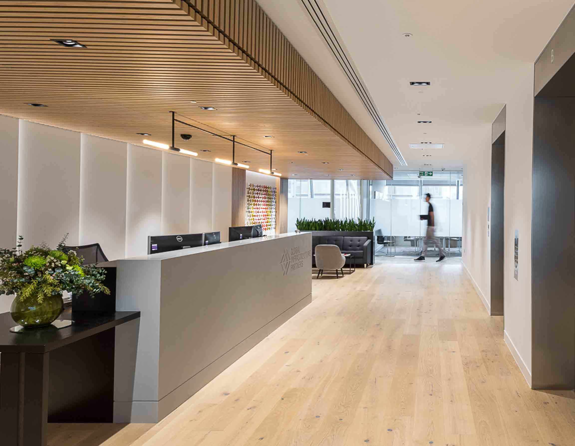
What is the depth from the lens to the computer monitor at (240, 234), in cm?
739.8
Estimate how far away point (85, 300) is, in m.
3.520
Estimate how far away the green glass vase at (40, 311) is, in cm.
294.5
